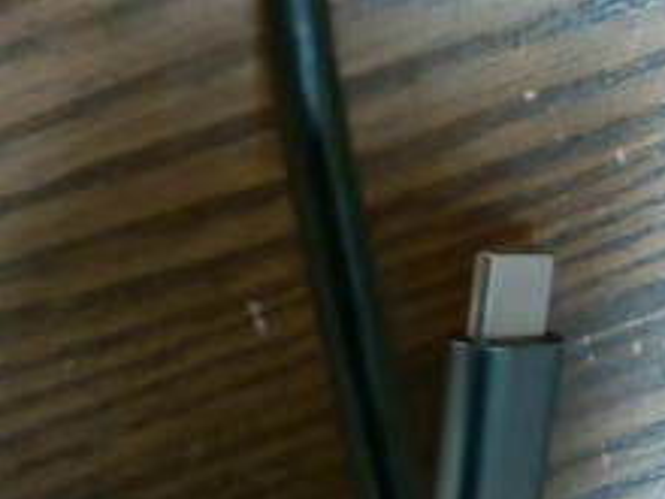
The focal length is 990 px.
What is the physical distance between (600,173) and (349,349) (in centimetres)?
2.7

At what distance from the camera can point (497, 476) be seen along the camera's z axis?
8.3cm

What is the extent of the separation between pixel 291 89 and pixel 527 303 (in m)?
0.03

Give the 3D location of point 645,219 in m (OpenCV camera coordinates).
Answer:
(0.028, -0.003, 0.084)

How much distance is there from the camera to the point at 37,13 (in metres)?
0.09

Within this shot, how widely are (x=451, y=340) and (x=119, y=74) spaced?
35 millimetres

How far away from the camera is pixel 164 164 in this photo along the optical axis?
0.09 meters

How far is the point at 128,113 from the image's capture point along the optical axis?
0.09 metres

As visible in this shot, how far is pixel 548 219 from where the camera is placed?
0.279ft

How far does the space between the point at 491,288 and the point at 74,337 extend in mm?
37

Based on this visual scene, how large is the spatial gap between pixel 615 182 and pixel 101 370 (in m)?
0.05

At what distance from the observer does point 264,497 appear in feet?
0.30

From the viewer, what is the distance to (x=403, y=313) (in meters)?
0.09

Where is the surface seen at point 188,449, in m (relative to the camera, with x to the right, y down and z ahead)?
(-0.013, 0.018, 0.091)

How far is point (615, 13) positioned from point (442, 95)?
0.052 feet

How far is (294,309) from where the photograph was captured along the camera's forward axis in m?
0.09

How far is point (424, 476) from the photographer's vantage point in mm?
86

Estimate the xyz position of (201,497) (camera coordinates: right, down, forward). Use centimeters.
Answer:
(-1.2, 2.3, 9.2)
